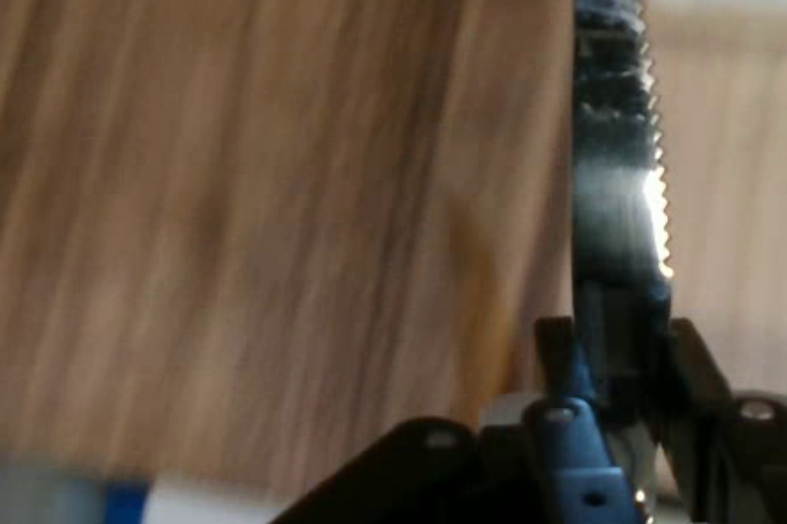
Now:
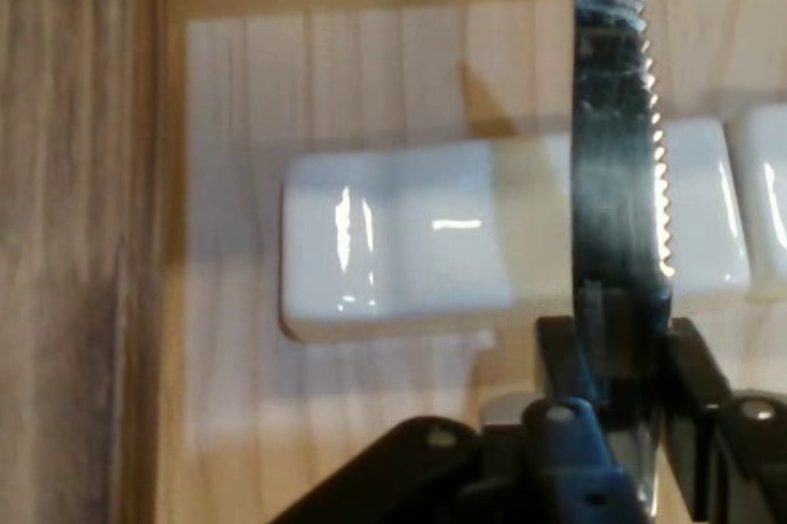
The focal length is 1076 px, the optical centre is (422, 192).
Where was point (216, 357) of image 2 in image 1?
hidden
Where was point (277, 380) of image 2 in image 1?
hidden
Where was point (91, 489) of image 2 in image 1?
out of view
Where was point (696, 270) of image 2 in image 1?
out of view
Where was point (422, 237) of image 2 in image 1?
out of view
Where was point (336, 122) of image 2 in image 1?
out of view
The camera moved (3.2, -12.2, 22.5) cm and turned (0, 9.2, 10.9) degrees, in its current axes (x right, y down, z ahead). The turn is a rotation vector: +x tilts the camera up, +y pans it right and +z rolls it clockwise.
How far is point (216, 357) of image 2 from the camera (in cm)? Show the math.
Match in image 1: hidden, so can't triangulate
Estimated depth ≈ 26.3 cm
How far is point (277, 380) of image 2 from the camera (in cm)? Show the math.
Match in image 1: hidden, so can't triangulate
Estimated depth ≈ 26.0 cm
